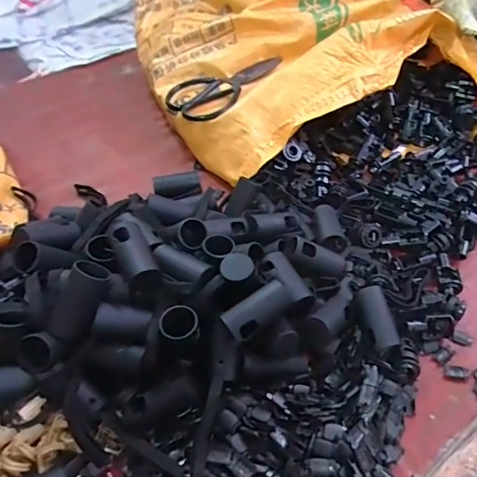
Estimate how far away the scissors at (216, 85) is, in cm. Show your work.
Edges: (164, 98), (274, 69)
True size across the view ≈ 17.4 cm
Apparent size = √((274 - 164)² + (98 - 69)²) = 114 px
Focal length ≈ 430 px
Distance from the camera = focal length × true size / apparent size = 430 × 17.4 / 114 = 65.6 cm
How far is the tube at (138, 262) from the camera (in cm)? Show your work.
Edges: (118, 221), (150, 293)
True size across the view ≈ 7.2 cm
Apparent size = √((150 - 118)² + (293 - 221)²) = 79 px
Distance from the camera = focal length × true size / apparent size = 430 × 7.2 / 79 = 39.2 cm
